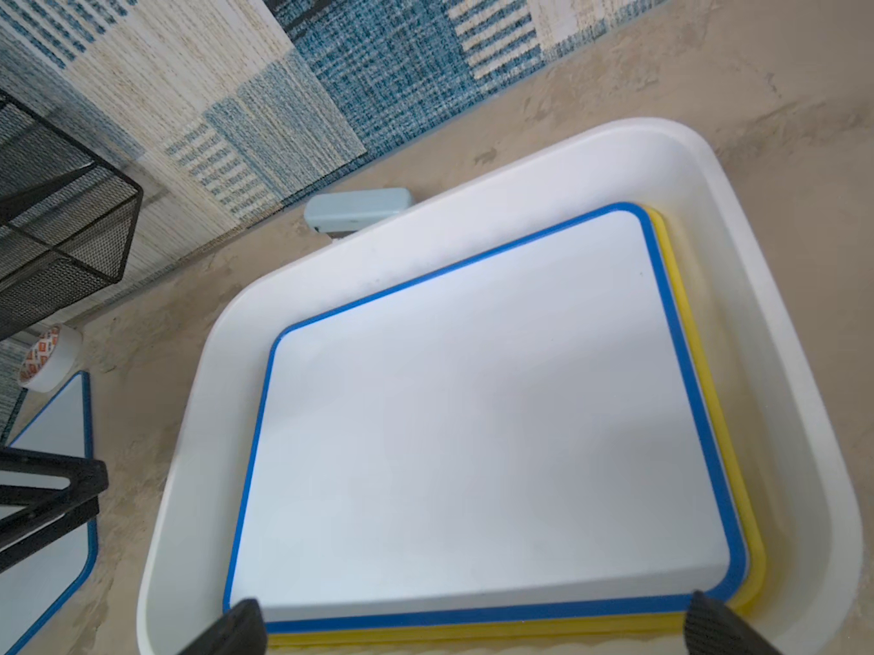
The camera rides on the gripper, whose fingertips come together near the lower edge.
my fingertips and the blue-edged whiteboard seen at [483, 429]: how far apart? Reply in plain English.
The gap between the jaw tips and the blue-edged whiteboard seen at [483, 429] is about 16.8 cm.
my fingertips and the yellow-edged board seen at [708, 376]: how far apart? Reply in plain English.
The gap between the jaw tips and the yellow-edged board seen at [708, 376] is about 17.9 cm.
